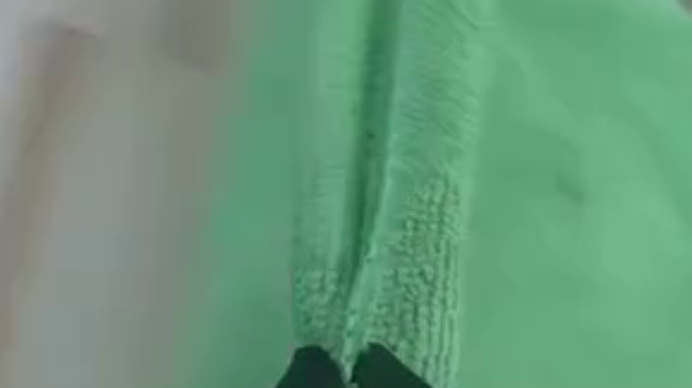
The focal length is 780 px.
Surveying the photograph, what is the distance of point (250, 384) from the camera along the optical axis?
0.647ft

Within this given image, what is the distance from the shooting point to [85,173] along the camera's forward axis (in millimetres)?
192

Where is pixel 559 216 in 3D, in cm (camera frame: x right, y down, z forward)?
(6.8, 0.8, 26.2)

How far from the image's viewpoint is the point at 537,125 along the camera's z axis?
26.9 centimetres

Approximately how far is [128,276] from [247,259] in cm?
3.3

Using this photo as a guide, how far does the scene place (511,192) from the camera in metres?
0.26

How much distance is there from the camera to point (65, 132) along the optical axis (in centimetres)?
19.2

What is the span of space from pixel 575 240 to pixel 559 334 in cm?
3.3

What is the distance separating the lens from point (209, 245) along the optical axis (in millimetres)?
202

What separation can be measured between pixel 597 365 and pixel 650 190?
69 millimetres

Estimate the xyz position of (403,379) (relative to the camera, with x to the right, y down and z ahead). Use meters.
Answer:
(0.007, 0.022, 0.092)

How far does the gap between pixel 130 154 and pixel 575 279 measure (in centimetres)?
14.8

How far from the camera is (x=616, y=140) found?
0.28 m

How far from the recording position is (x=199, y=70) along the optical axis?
0.21m

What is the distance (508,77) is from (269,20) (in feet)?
0.28

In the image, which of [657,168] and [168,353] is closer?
[168,353]

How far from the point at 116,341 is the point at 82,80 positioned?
0.225 ft

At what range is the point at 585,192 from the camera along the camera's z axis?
0.888ft

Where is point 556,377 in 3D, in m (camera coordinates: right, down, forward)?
(0.064, 0.057, 0.244)
